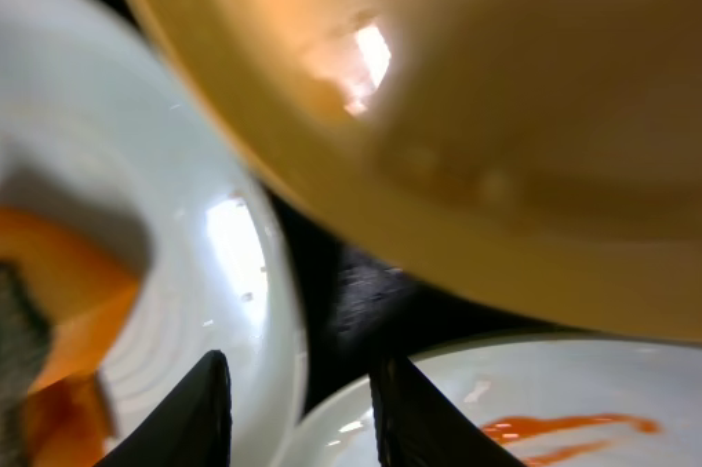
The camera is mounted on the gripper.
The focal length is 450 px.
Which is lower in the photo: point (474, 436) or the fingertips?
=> Point (474, 436)
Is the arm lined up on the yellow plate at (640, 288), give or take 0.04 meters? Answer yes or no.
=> No
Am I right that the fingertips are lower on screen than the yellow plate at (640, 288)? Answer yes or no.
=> Yes
